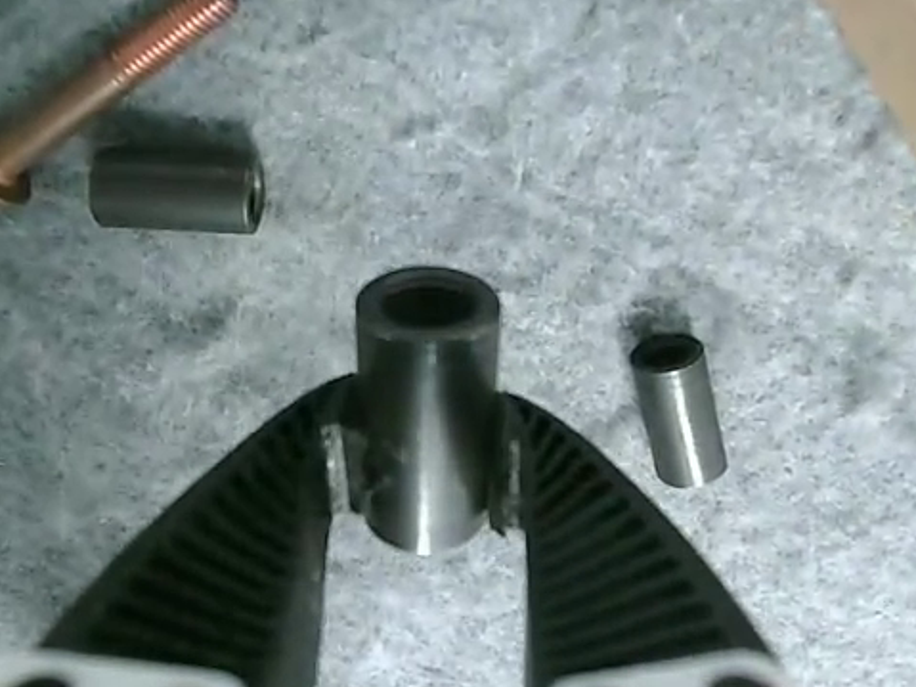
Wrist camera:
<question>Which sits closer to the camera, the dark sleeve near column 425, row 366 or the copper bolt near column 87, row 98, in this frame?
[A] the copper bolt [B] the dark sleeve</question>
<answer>B</answer>
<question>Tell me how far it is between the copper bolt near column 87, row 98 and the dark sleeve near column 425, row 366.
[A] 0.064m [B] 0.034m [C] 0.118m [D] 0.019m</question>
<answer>C</answer>
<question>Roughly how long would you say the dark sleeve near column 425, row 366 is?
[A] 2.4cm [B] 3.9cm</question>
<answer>B</answer>
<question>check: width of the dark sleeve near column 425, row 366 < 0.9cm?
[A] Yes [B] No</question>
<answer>B</answer>
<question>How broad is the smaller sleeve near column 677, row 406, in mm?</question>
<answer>17mm.</answer>
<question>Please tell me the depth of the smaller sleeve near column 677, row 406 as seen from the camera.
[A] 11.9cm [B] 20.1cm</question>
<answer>B</answer>
